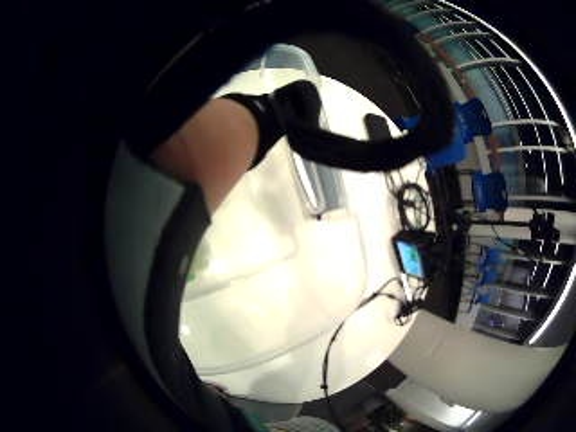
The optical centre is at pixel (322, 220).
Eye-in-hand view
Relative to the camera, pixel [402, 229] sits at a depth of 37.7 cm.
